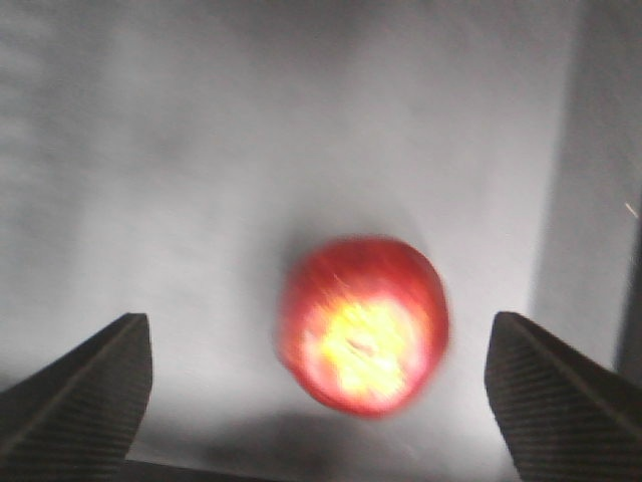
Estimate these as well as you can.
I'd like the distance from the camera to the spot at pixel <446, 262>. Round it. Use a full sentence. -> The distance from the camera to the spot at pixel <446, 262> is 25 cm.
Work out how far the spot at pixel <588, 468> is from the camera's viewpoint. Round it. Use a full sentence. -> The camera depth at the spot at pixel <588, 468> is 8 cm.
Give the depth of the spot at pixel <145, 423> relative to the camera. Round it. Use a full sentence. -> In this image, the depth of the spot at pixel <145, 423> is roughly 24 cm.
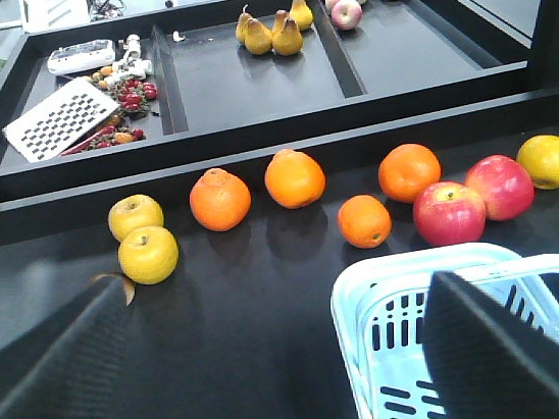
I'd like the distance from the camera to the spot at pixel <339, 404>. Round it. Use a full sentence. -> The distance from the camera to the spot at pixel <339, 404> is 57 cm.
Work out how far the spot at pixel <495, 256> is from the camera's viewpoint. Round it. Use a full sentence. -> The camera depth at the spot at pixel <495, 256> is 52 cm.
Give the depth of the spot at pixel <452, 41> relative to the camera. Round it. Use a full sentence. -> In this image, the depth of the spot at pixel <452, 41> is roughly 119 cm.
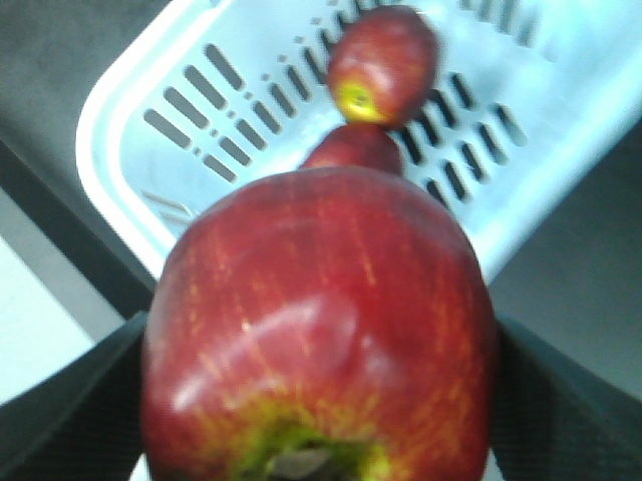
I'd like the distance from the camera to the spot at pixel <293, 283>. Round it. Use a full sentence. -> The distance from the camera to the spot at pixel <293, 283> is 9 cm.
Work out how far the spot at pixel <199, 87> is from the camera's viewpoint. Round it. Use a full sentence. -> The camera depth at the spot at pixel <199, 87> is 28 cm.
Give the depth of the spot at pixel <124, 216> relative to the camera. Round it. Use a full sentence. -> In this image, the depth of the spot at pixel <124, 216> is roughly 24 cm.
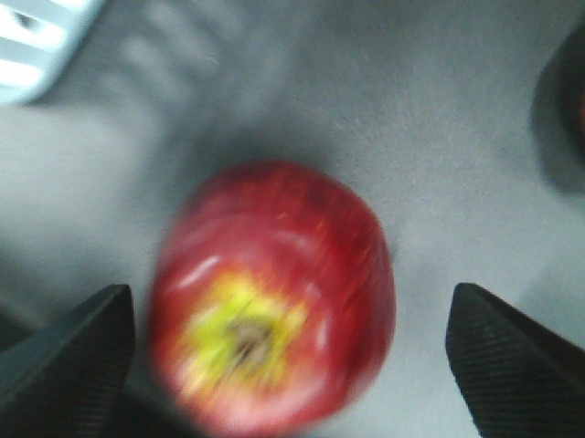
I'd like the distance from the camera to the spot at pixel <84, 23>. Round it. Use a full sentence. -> The distance from the camera to the spot at pixel <84, 23> is 18 cm.
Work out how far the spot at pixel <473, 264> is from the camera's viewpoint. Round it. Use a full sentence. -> The camera depth at the spot at pixel <473, 264> is 18 cm.
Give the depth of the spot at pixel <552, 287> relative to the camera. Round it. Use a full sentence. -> In this image, the depth of the spot at pixel <552, 287> is roughly 17 cm.
